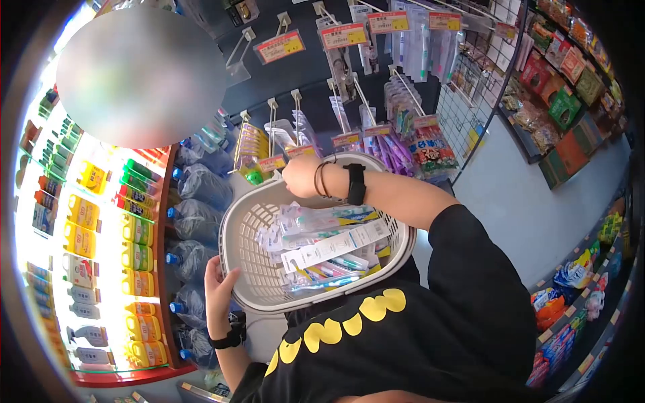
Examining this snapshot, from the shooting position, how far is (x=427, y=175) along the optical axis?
2.720ft

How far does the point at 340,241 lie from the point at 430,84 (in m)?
0.794

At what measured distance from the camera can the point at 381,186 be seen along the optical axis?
279mm

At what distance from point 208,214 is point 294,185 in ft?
3.165

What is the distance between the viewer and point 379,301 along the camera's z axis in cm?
23.8

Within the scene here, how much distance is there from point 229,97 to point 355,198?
0.686 m

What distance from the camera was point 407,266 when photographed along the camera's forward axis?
0.991 ft

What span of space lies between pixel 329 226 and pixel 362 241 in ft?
0.253

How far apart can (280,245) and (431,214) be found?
0.302 m

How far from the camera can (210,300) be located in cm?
29.6

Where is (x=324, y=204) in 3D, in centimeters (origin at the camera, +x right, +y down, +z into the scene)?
(-1.1, 0.9, 53.8)

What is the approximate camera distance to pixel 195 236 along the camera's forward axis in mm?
1000

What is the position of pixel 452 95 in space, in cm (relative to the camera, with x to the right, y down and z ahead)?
(51.6, -43.9, 66.4)

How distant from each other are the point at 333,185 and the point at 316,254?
0.172 meters

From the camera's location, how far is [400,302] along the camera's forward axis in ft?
0.735

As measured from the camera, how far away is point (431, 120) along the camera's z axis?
0.499 metres

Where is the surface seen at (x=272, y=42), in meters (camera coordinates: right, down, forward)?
(-0.090, -0.257, 0.253)

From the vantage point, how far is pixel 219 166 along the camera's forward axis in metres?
1.395
